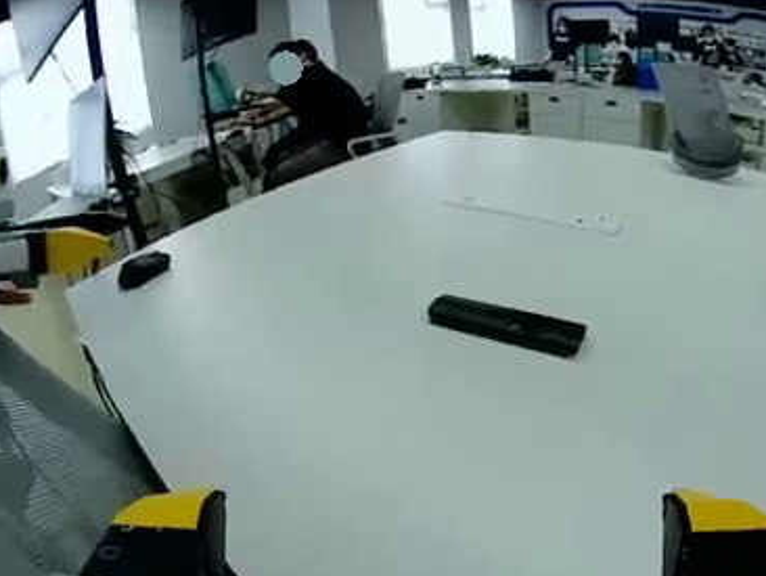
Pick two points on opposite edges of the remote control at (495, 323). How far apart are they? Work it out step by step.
Real size: about 15.2 cm
Opposite edges: (428, 308), (583, 343)
Size in the image = sqrt((583 - 428)^2 + (343 - 308)^2) = 159 px
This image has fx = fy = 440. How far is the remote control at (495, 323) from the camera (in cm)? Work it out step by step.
Distance = focal length * real size / size in the image = 440 * 15.2 / 159 = 42.1 cm
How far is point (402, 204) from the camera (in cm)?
75.0
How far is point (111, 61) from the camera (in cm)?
286.5
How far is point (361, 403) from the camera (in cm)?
34.5
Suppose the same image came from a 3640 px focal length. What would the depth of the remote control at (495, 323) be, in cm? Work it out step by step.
Distance = focal length * real size / size in the image = 3640 * 15.2 / 159 = 348.0 cm
